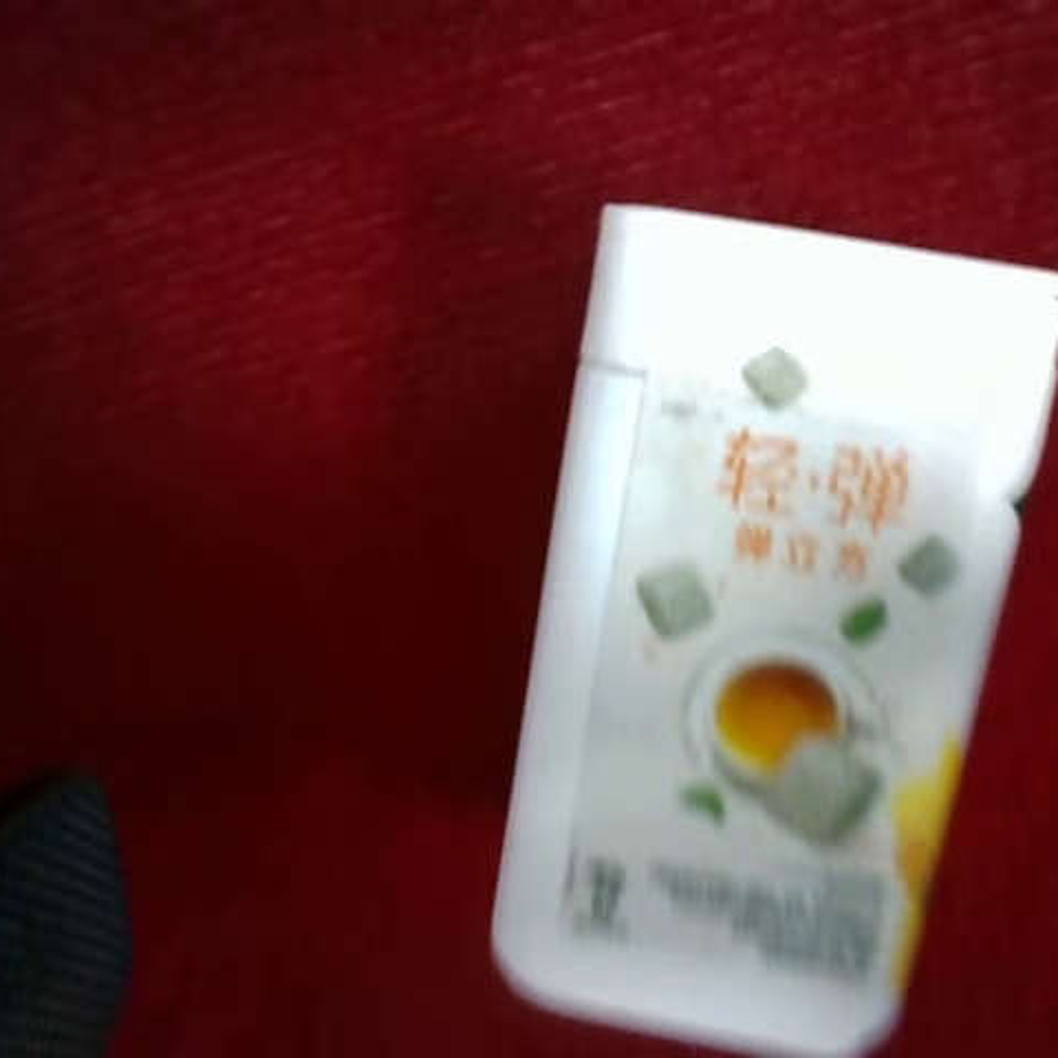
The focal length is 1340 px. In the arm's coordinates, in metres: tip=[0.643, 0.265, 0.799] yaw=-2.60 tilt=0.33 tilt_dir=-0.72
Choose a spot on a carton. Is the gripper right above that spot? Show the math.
Carton: pixel (781, 640)
Where the gripper would land: (678, 822)
Gap right in the picture ≈ 0.009 m
Gap up in the picture ≈ 0.018 m
Picture right, in the arm's axes = (cos(yaw), sin(yaw)) = (cos(-2.60), sin(-2.60)) = (-0.857, -0.516)
Picture up, in the arm's axes = (-sin(yaw), cos(yaw)) = (0.516, -0.857)
Move = gap right * picture right + gap up * picture up = 0.009 * (-0.857, -0.516) + 0.018 * (0.516, -0.857) = (0.002, -0.020) m
New position = tip + move = (0.643, 0.265) + (0.002, -0.020) = (0.645, 0.245) m
Length of the move = sqrt(0.002^2 + (-0.020)^2) = 0.02010 m
Lined up (within 0.02 m)? 0.02010 >= 0.02, so no
